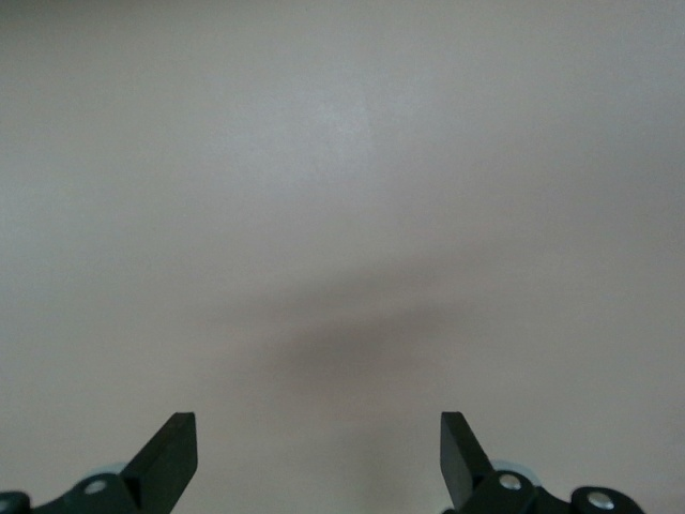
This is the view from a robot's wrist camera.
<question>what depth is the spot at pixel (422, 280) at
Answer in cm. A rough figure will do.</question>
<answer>58 cm</answer>
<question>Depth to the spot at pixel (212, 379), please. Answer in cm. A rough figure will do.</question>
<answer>60 cm</answer>
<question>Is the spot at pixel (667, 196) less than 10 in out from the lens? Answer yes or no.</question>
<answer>no</answer>
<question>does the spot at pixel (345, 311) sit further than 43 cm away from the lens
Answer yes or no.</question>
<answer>yes</answer>
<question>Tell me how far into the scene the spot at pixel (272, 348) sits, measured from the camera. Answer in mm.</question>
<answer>598 mm</answer>
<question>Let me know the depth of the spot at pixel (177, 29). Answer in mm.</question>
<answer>523 mm</answer>
